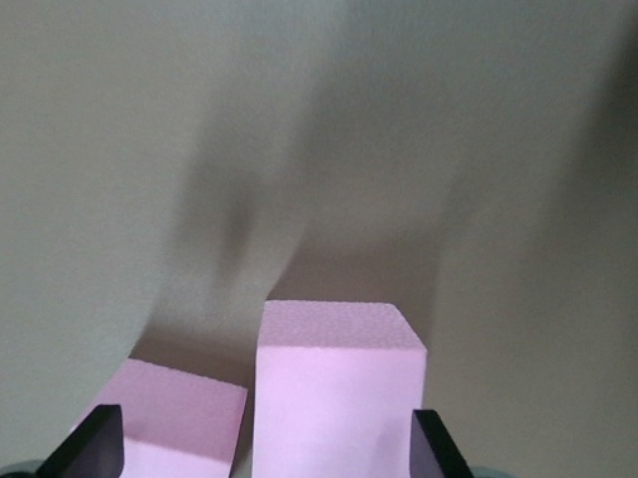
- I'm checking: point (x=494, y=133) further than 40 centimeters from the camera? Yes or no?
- no
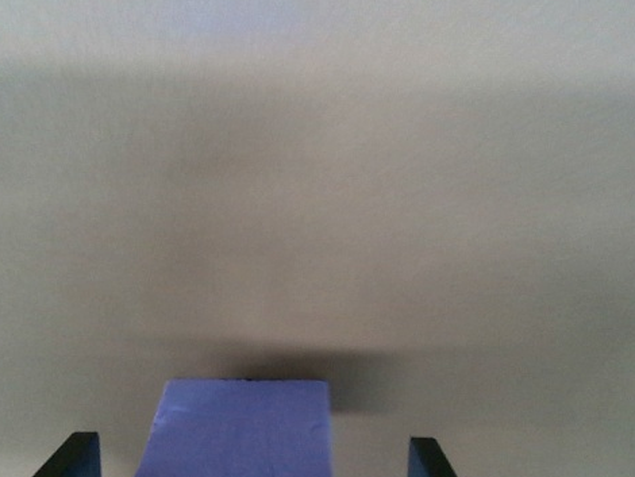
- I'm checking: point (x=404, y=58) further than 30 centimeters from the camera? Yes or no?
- no
